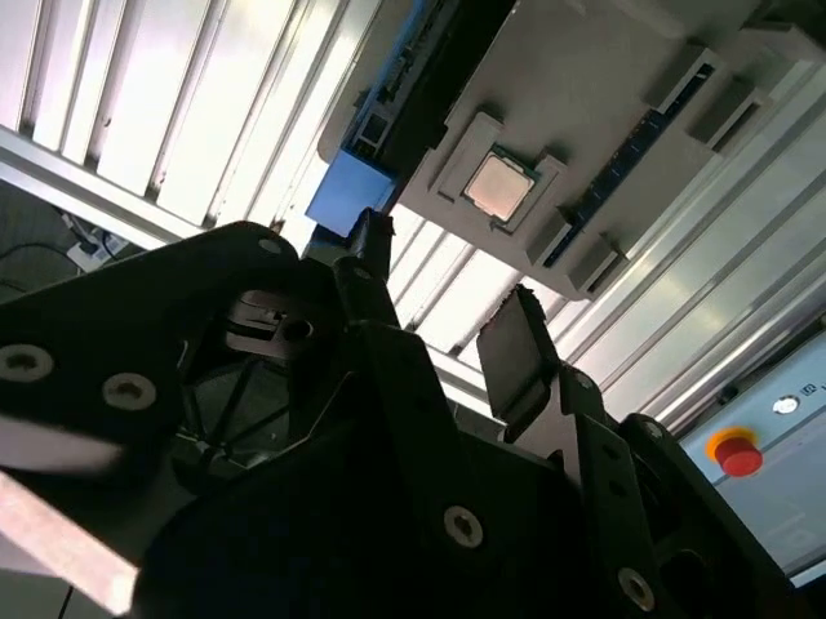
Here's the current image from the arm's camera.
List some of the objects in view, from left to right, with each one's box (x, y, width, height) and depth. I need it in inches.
1. blue plastic block: [306, 151, 89, 86]; 6.5 in
2. red emergency stop button: [715, 436, 48, 41]; 14.7 in

